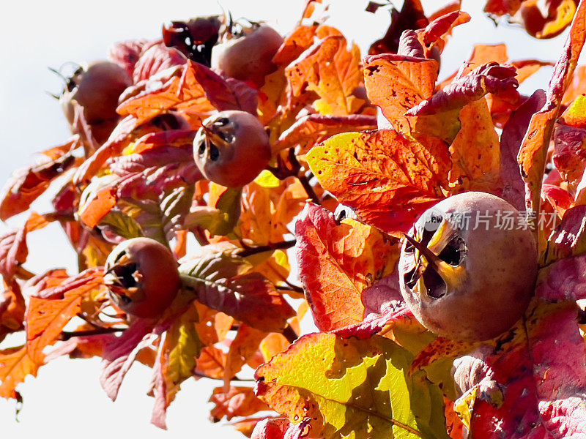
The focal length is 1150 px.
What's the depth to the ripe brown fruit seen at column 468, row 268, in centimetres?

30.3 cm

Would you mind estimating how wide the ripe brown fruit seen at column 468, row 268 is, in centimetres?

4.0 cm

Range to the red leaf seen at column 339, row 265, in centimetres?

35.3 cm

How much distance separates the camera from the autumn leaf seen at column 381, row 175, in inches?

13.3 in

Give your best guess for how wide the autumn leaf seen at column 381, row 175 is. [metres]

0.028 m

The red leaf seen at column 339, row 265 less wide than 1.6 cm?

no

